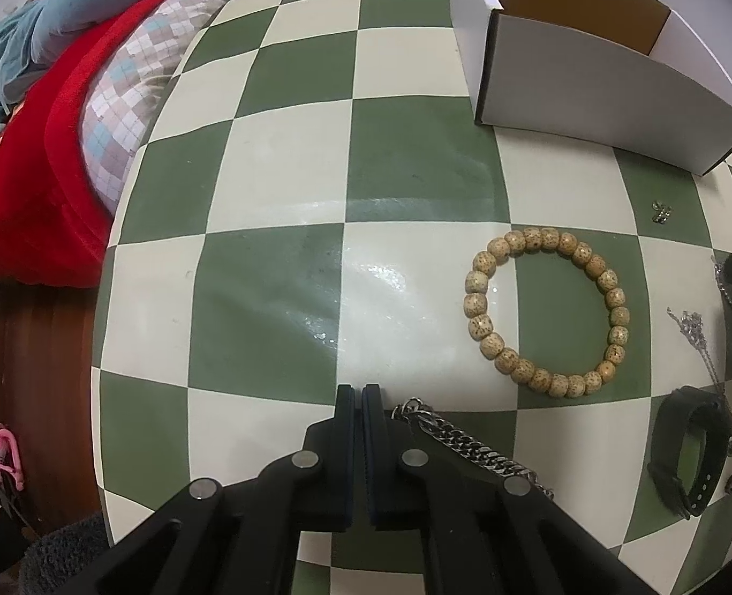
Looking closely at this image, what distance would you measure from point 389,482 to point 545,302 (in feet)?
0.334

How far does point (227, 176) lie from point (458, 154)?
123mm

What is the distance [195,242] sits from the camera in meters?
0.156

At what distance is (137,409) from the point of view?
14.2cm

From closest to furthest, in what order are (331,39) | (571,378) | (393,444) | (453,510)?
(453,510) → (393,444) → (571,378) → (331,39)

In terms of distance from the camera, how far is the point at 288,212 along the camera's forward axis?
15.2 centimetres

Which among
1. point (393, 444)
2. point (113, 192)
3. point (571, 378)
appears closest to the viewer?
point (393, 444)

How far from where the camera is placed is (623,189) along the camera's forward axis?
0.130 m

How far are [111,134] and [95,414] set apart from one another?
235mm

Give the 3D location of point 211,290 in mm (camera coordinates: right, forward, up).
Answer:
(-76, 149, 4)

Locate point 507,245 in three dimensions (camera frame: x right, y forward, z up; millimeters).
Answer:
(60, 129, 22)

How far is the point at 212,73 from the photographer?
0.625 feet

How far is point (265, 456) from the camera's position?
12.9cm

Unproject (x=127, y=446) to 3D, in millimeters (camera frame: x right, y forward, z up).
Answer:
(-138, 139, -85)

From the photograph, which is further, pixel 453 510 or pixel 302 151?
pixel 302 151

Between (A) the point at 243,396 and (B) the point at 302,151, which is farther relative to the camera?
(B) the point at 302,151

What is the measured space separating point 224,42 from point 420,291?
0.271m

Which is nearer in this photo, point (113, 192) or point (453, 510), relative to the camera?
point (453, 510)

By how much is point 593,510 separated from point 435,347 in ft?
0.379

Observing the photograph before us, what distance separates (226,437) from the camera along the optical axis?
0.133 m

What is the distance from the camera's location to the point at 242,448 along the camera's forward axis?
13.1 cm

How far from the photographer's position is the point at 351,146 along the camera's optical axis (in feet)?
0.508

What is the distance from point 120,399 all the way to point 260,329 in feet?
0.346
